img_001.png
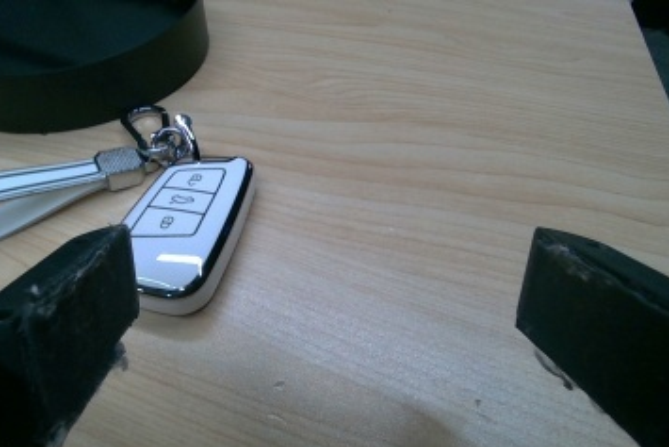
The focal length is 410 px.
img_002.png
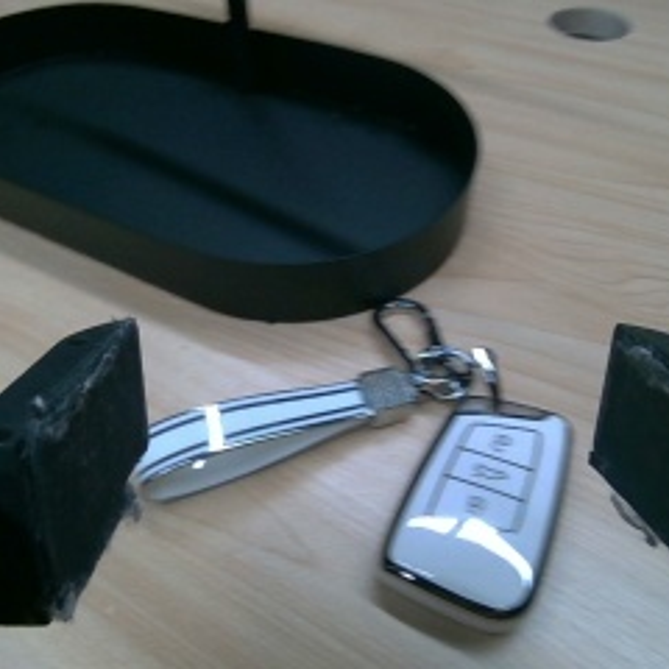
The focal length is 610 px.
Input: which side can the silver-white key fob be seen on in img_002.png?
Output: Right
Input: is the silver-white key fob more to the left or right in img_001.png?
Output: Left
